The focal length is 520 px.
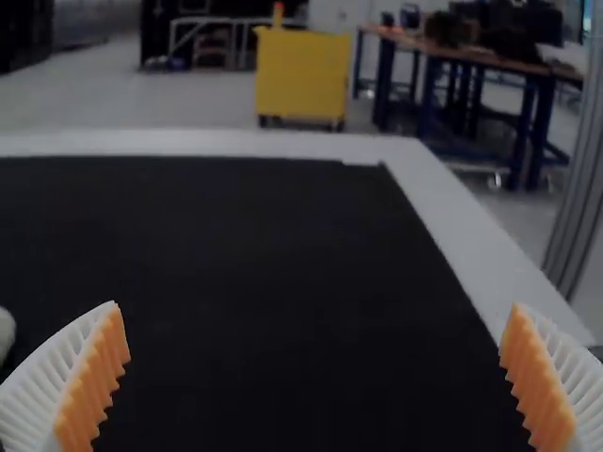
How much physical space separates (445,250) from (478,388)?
0.269 metres

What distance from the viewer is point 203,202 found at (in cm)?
69.6

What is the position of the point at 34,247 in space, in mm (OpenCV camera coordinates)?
(-328, 12, 541)

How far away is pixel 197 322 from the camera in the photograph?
446mm

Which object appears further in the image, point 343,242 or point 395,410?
point 343,242

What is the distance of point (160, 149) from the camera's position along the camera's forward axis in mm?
942

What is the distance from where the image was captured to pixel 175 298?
47.9 centimetres

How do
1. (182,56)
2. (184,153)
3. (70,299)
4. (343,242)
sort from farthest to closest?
(182,56)
(184,153)
(343,242)
(70,299)

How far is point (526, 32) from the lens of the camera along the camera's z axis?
10.402 feet

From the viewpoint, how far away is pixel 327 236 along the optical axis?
2.061 feet

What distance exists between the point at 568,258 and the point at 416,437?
35.51 inches

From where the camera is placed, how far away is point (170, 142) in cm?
98.6

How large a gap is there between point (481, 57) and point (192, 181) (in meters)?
2.613

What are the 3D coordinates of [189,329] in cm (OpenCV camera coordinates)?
(-10.3, 8.0, 43.6)

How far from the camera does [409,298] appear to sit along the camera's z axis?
51.2 cm

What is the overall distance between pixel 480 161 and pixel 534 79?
72.5cm

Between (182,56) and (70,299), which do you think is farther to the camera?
(182,56)

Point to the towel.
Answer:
(5, 332)
